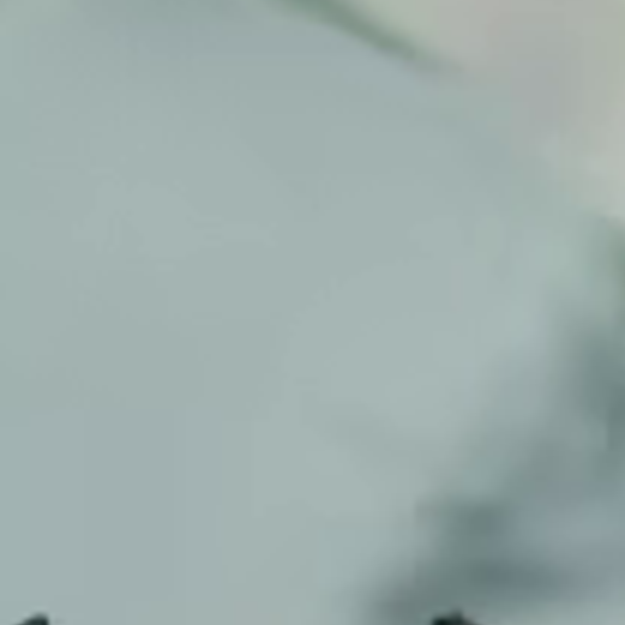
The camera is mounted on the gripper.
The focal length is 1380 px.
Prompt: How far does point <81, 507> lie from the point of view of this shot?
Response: I'd say 330 millimeters.

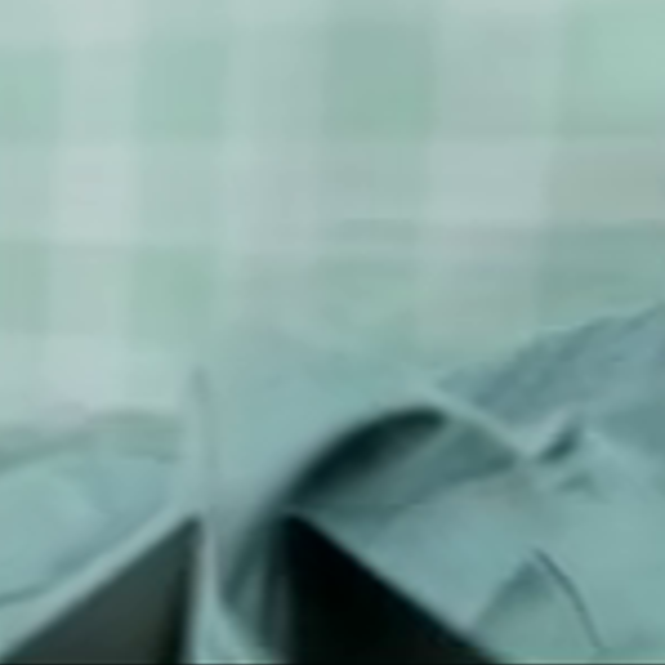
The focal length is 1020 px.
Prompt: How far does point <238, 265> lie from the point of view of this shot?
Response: I'd say 383 millimeters.

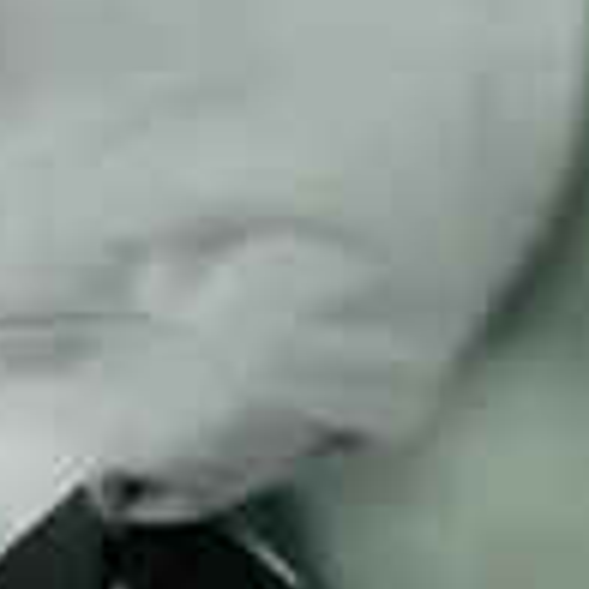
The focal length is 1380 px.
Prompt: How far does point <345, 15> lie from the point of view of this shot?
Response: I'd say 152 millimeters.

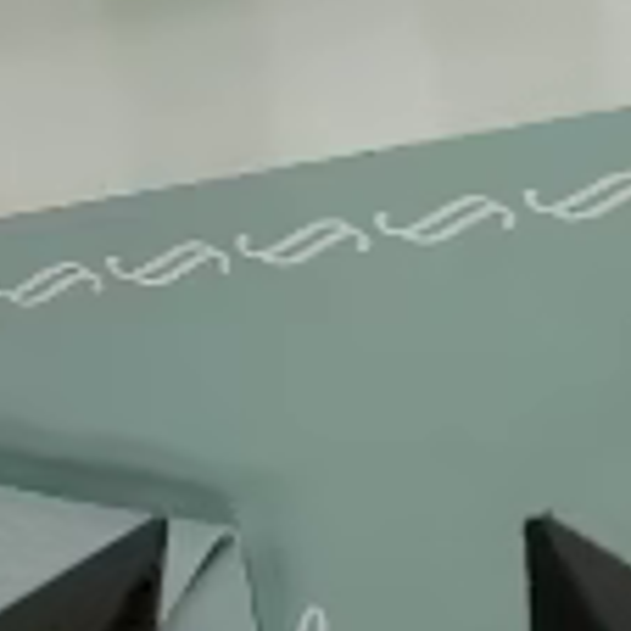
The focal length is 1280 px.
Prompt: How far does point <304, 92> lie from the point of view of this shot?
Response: I'd say 316 millimeters.

